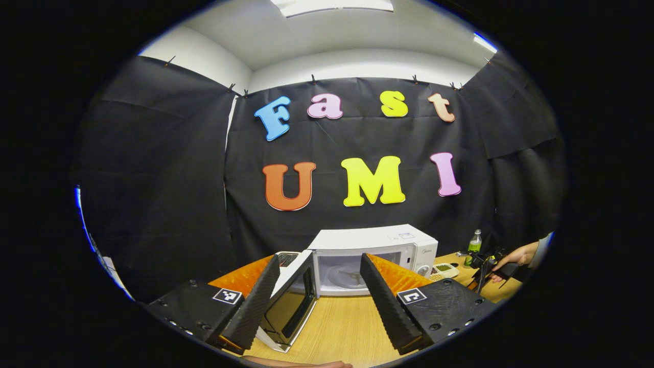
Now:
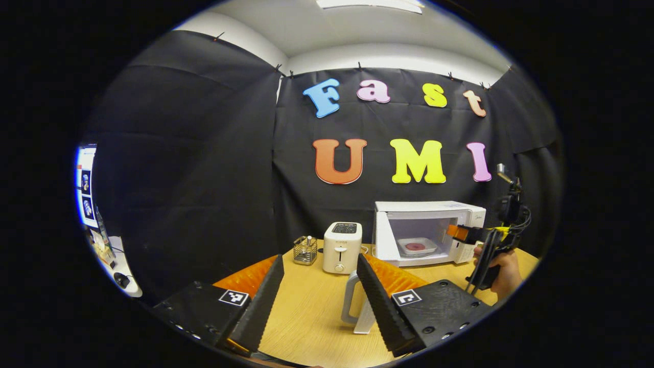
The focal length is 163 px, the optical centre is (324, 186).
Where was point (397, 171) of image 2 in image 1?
[349, 194]
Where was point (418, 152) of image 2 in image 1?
[372, 171]
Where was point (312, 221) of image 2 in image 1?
[267, 246]
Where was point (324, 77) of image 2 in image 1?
[276, 95]
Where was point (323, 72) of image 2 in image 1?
[275, 90]
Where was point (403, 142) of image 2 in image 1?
[355, 162]
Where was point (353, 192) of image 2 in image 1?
[304, 218]
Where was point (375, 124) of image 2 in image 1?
[325, 143]
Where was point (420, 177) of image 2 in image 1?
[375, 198]
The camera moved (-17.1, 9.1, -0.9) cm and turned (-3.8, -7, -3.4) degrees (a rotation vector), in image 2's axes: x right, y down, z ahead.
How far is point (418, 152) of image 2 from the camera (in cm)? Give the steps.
Match in image 1: (372, 171)
Lens distortion: too large to triangulate
Depth by eye ≈ 79.3 cm
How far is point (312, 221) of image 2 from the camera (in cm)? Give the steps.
Match in image 1: (267, 246)
Lens distortion: too large to triangulate
Depth by eye ≈ 90.6 cm
